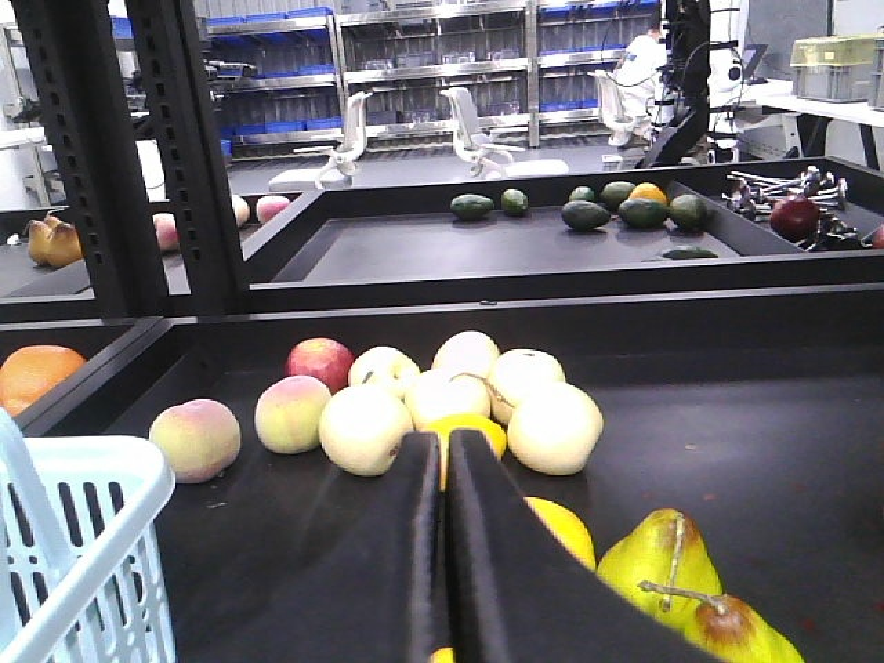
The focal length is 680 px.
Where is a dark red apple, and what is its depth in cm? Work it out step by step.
Position in the image: (796, 213)
Endpoints: (775, 204), (814, 230)
Size in the image = √((814 - 775)² + (230 - 204)²) = 47 px
Actual size ≈ 7.5 cm
Distance from the camera = focal length · actual size / size in the image = 680 · 7.5 / 47 = 108.5 cm
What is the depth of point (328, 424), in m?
0.607
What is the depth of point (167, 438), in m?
0.612
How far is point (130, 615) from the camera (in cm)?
36.6
